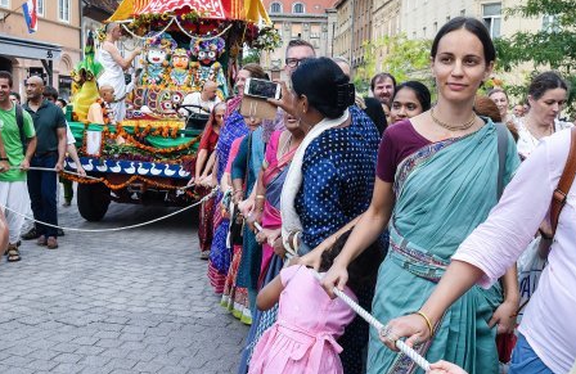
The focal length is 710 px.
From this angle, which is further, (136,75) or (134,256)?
(136,75)

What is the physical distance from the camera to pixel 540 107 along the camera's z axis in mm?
5265

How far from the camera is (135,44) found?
1045cm

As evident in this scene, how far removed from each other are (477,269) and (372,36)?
60276 millimetres

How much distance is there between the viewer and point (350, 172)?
3.06 m

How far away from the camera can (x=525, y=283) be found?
362 cm

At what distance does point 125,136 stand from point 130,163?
353 millimetres

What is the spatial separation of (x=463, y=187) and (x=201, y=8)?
7987mm

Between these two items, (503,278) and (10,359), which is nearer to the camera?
(503,278)

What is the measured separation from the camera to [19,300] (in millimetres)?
6062

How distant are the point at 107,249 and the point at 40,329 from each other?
3.11m

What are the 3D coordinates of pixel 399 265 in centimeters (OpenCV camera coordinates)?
(42, 30, 269)

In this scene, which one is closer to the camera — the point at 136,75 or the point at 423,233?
the point at 423,233

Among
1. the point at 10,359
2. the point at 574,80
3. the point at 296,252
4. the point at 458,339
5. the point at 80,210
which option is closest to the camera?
the point at 458,339

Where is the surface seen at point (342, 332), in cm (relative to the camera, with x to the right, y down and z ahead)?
(22, 60, 291)

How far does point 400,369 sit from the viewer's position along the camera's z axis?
259 centimetres

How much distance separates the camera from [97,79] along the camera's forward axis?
402 inches

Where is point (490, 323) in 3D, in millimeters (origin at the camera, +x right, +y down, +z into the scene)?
(751, 507, 2655)

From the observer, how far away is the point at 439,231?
260 cm

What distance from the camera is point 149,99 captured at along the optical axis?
33.8ft

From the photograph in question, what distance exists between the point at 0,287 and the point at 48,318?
1.13 meters

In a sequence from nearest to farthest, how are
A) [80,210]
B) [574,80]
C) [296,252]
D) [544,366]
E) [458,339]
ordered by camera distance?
[544,366] → [458,339] → [296,252] → [80,210] → [574,80]

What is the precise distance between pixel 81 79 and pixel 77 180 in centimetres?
188
